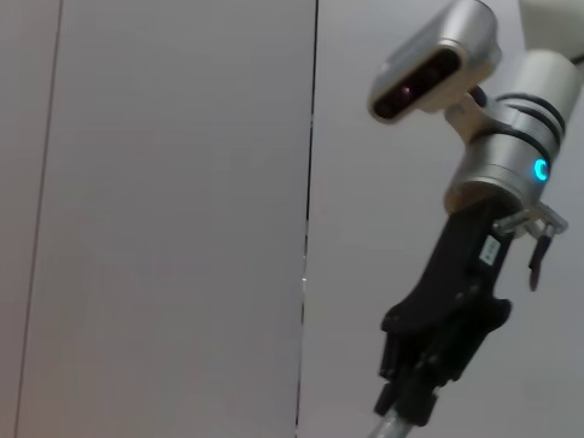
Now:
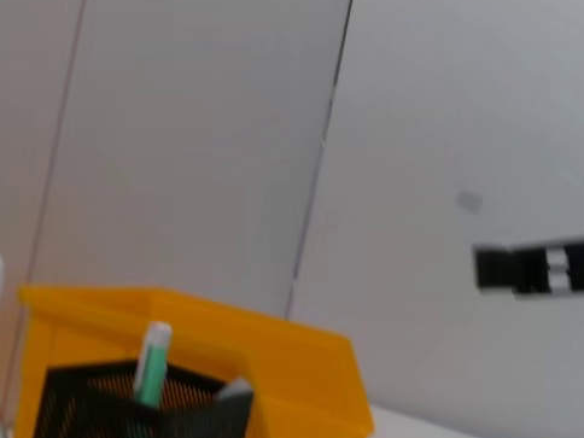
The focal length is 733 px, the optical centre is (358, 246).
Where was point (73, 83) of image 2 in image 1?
[35, 303]
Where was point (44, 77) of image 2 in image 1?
[4, 304]
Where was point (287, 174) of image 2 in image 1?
[271, 345]
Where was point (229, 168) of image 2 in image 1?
[210, 352]
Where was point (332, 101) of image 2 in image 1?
[307, 264]
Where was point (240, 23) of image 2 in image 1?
[204, 208]
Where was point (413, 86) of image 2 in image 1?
[384, 237]
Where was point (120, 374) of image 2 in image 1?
out of view
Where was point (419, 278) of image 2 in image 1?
[423, 432]
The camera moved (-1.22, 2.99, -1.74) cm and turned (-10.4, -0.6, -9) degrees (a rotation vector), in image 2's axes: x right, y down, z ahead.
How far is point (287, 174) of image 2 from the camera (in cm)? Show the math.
In image 1: (271, 345)
Lens distortion: small
Without the rotation = (271, 345) rotated by (10.4, 0.6, 9) degrees = (275, 198)
Disparity in y = 198 - 174 = 24 px
Pixels from centre = 198 - 246 = -48 px
Depth = (focal length · move down - pixels from centre · move ahead) / disparity = (733 · 2.99 - (-48) · (-1.74)) / 24 = (2191.67 - 83.52) / 24 = 2108.15 / 24 = 87.8 cm
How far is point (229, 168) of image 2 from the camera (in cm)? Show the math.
In image 1: (210, 352)
Lens distortion: small
Without the rotation = (210, 352) rotated by (10.4, 0.6, 9) degrees = (215, 195)
Disparity in y = 195 - 168 = 27 px
Pixels from centre = 195 - 246 = -51 px
Depth = (focal length · move down - pixels from centre · move ahead) / disparity = (733 · 2.99 - (-51) · (-1.74)) / 27 = (2191.67 - 88.74) / 27 = 2102.93 / 27 = 77.9 cm
